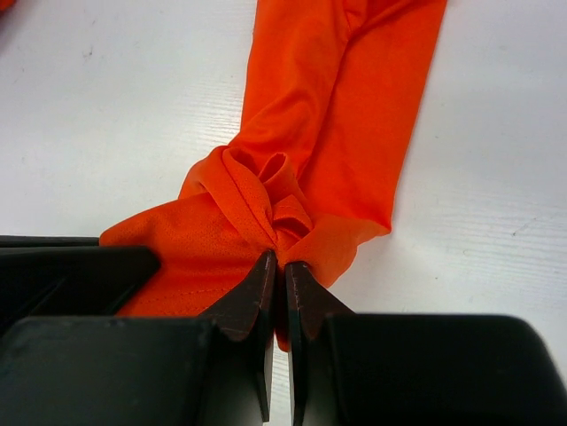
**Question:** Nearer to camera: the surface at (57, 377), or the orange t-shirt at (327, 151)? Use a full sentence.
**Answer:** The nearer to the camera, of the surface at (57, 377) and the orange t-shirt at (327, 151), is the surface at (57, 377).

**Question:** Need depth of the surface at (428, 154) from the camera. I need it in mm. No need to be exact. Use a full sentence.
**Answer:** The surface at (428, 154) has a depth from the camera of 272 millimeters.

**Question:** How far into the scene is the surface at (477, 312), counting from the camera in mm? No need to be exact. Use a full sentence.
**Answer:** The surface at (477, 312) appears at a camera distance of 255 millimeters.

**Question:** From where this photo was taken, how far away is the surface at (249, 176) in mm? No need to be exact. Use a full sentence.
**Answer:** The surface at (249, 176) sits 161 millimeters from the camera.

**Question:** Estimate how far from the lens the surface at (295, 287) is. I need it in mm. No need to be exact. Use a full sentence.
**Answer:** The estimated depth of the surface at (295, 287) from the camera is 101 millimeters.

